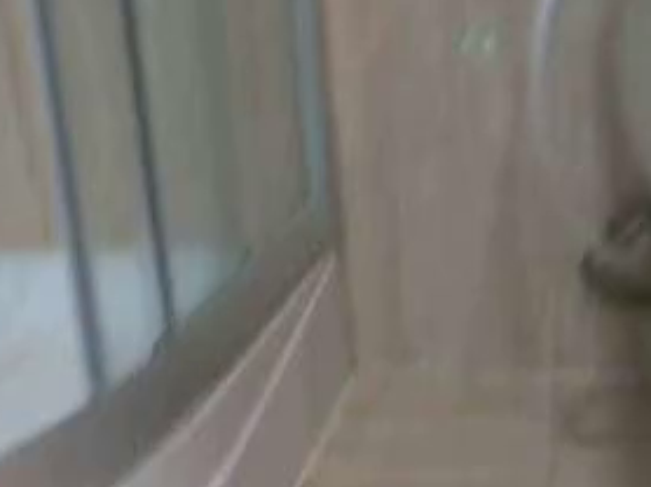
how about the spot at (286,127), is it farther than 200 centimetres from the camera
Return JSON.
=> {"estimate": false}
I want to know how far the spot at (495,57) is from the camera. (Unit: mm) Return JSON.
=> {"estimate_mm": 931}
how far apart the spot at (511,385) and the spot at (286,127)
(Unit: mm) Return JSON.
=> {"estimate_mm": 385}
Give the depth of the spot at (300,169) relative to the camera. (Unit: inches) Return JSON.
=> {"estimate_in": 39.1}
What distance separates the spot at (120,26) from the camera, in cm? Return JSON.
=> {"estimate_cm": 61.6}
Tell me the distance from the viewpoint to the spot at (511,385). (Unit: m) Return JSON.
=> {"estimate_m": 0.990}
